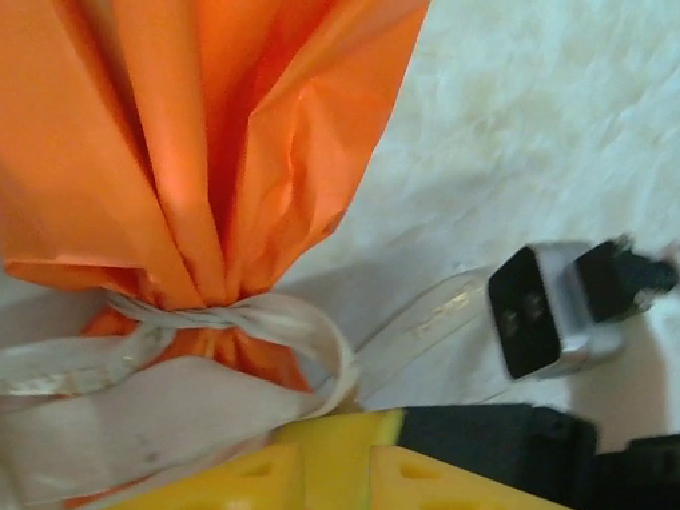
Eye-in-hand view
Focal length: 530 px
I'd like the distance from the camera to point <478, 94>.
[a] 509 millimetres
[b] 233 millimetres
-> b
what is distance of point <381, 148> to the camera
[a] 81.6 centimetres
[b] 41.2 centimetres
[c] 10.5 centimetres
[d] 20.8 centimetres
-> d
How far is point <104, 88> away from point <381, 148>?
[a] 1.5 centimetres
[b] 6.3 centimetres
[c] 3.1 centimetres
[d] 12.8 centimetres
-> d
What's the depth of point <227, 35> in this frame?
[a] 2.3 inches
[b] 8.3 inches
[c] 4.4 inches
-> c
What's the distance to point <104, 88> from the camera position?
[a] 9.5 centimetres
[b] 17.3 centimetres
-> a
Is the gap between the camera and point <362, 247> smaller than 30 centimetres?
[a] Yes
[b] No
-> a
